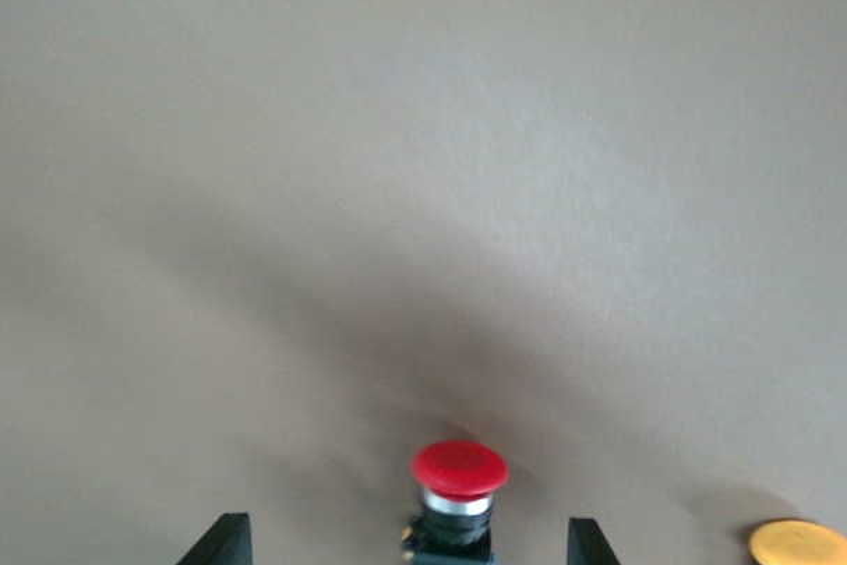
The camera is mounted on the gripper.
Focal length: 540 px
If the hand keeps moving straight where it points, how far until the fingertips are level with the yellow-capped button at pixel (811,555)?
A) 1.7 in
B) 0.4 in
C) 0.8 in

A

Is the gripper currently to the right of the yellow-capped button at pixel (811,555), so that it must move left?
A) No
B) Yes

A

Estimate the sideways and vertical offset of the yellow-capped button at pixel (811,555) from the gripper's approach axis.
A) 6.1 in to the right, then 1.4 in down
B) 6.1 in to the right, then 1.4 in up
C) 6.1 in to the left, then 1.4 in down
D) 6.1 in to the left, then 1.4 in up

A

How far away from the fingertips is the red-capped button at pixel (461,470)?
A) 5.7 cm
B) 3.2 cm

A

